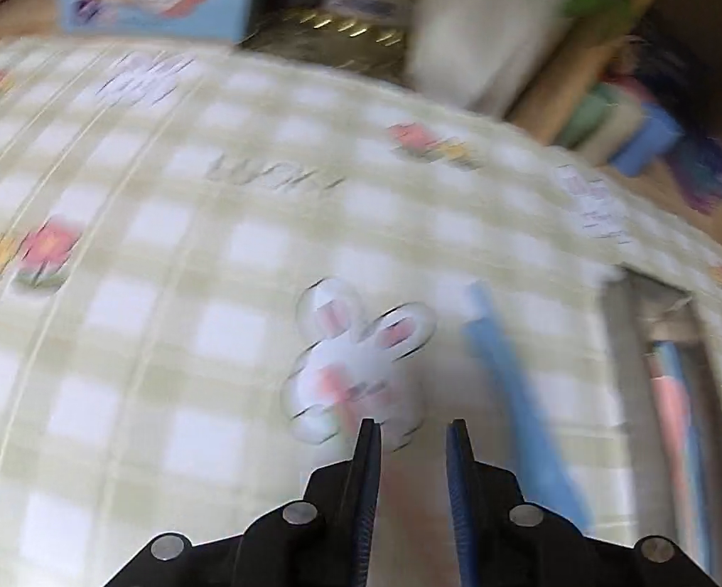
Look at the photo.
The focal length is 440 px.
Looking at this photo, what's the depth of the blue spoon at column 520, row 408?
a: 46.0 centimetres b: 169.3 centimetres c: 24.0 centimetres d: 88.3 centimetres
c: 24.0 centimetres
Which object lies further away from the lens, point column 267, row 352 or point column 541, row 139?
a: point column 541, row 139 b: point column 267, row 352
a: point column 541, row 139
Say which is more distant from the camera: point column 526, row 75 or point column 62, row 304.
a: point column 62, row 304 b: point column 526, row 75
b: point column 526, row 75
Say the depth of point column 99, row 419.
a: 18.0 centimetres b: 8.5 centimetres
a: 18.0 centimetres
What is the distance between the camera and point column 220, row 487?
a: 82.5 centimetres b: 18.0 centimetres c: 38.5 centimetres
b: 18.0 centimetres
